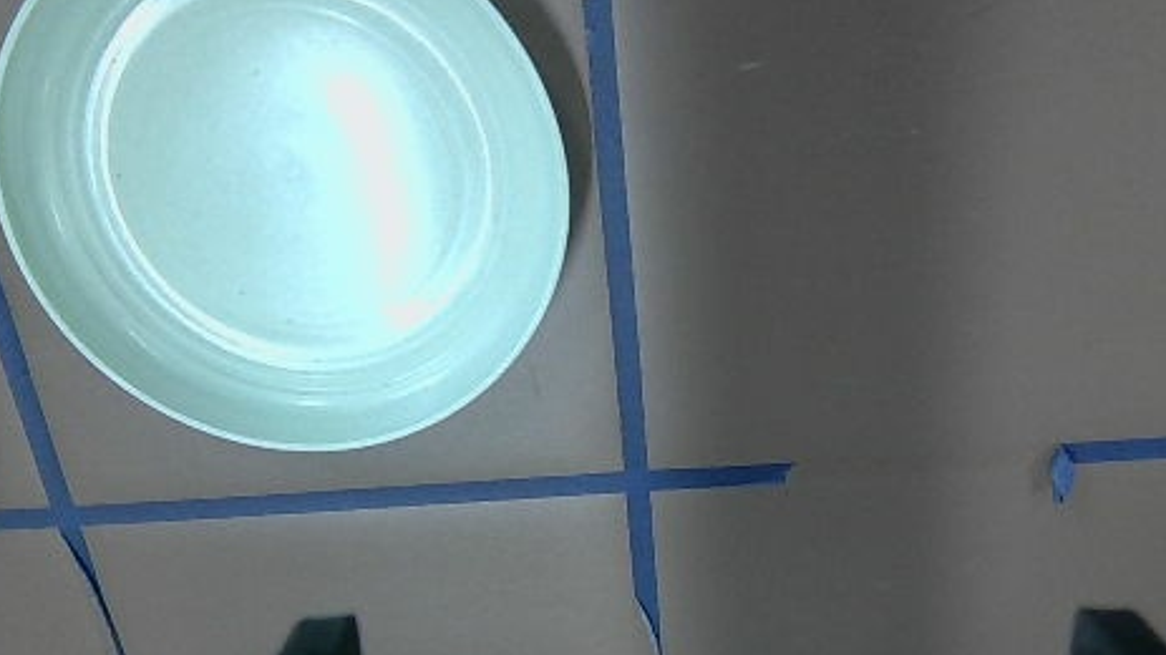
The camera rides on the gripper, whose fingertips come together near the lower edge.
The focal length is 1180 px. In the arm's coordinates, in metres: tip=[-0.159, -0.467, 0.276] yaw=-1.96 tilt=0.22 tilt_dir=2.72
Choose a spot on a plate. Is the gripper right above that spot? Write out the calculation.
Plate: at (275, 154)
Going straight down, the gripper lands at: (680, 138)
Gap right in the picture: about -0.141 m
Gap up in the picture: about -0.002 m
Picture right, in the arm's axes = (cos(yaw), sin(yaw)) = (cos(-1.96), sin(-1.96)) = (-0.379, -0.925)
Picture up, in the arm's axes = (-sin(yaw), cos(yaw)) = (0.925, -0.379)
Move = gap right * picture right + gap up * picture up = -0.141 * (-0.379, -0.925) + (-0.002) * (0.925, -0.379) = (0.052, 0.131) m
Goal = tip + move = (-0.159, -0.467) + (0.052, 0.131) = (-0.107, -0.336) m
Length of the move = sqrt(0.052^2 + 0.131^2) = 0.141 m
Lined up (within 0.02 m)? 0.141 >= 0.02, so no
